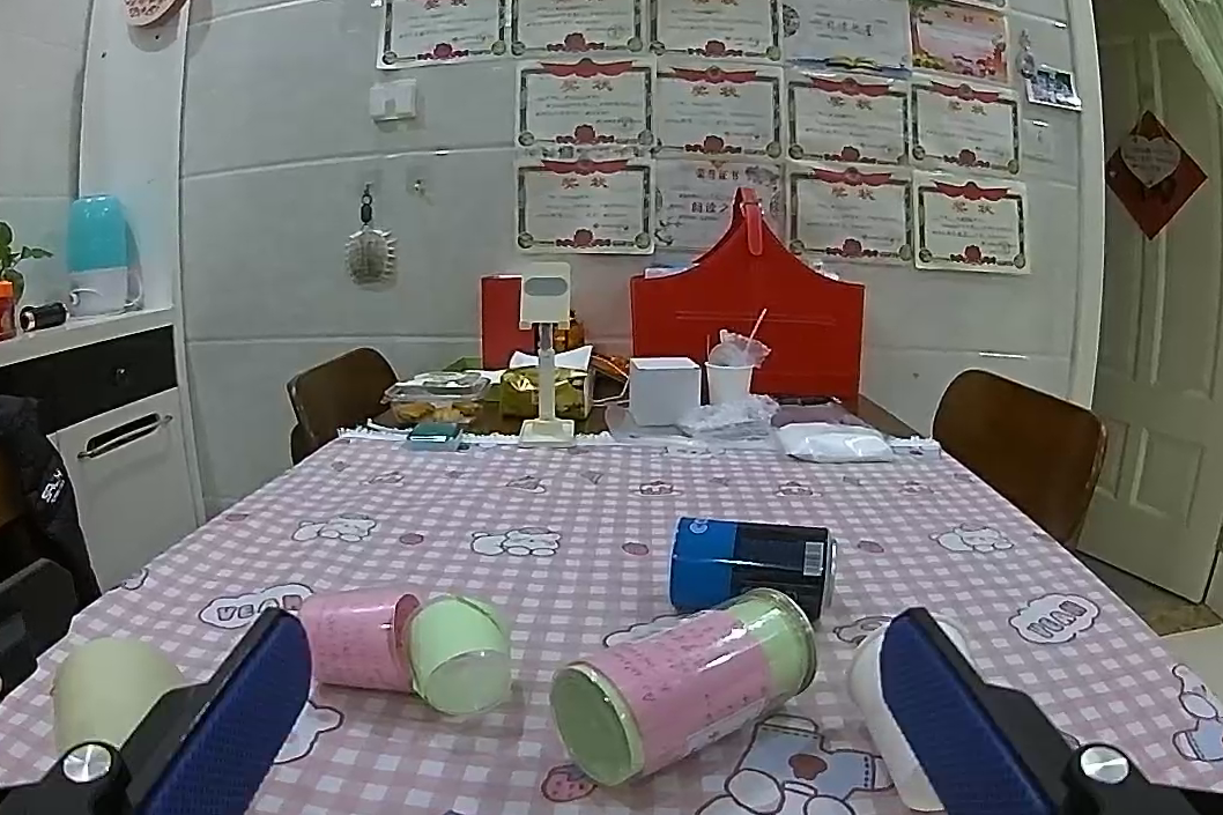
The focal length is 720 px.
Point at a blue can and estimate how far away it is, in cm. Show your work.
Position in the image: (750, 560)
Edges: (670, 564), (832, 576)
Span in the image = √((832 - 670)² + (576 - 564)²) = 162 px
Actual span ≈ 11.2 cm
Depth = focal length × actual span / span in the image = 720 × 11.2 / 162 = 49.8 cm
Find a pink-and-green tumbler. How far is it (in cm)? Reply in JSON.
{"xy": [681, 684], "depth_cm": 32.0}
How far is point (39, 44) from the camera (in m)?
1.182
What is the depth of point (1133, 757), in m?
0.284
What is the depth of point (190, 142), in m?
1.414
